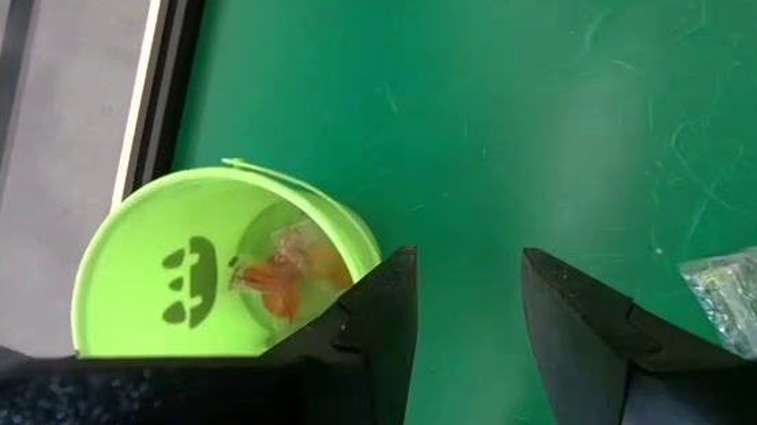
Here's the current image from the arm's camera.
<question>Which direction, right or left, do you sweep the orange sweet located at column 281, row 279 to get it farther from the gripper, as the camera sees it?</question>
<answer>Left</answer>
<question>Would the horizontal pixel coordinate of the centre be larger than that of the lime-green cup located at column 195, row 267?</question>
<answer>Yes</answer>
